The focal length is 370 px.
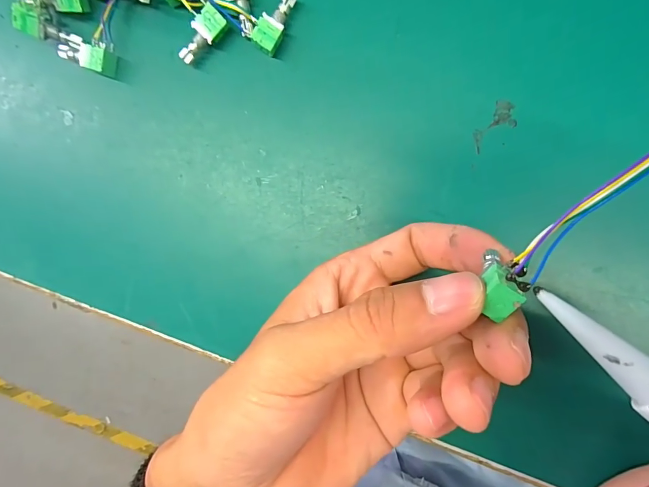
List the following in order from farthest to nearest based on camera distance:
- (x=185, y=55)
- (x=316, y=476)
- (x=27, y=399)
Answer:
(x=27, y=399), (x=185, y=55), (x=316, y=476)

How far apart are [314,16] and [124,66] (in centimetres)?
10.4

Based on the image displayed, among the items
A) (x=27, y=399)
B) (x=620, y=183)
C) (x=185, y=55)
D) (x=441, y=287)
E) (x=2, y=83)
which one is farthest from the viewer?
(x=27, y=399)

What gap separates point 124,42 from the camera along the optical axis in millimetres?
208

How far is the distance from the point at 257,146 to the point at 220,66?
45 mm

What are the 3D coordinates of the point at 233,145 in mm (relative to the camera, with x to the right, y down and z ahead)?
(-46, -50, 199)

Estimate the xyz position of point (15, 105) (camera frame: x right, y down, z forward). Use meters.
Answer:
(-0.444, -0.197, 0.579)

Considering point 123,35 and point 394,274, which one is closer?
point 394,274

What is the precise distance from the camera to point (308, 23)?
18.9 centimetres

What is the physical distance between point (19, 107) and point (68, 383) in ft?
3.841

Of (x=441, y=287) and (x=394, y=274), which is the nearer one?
(x=441, y=287)

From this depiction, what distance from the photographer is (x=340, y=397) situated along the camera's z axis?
0.151m

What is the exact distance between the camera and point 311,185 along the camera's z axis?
7.52 inches

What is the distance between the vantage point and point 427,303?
0.343ft

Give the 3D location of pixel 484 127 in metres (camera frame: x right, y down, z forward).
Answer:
(0.076, -0.054, 0.175)

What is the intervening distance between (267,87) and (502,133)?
4.63 inches

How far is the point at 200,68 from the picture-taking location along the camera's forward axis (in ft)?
0.664

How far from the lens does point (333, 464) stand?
0.460ft

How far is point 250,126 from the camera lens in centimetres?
19.7

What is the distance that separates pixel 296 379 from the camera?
0.112 meters

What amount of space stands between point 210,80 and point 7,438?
192.4cm

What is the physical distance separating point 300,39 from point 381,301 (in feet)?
0.480
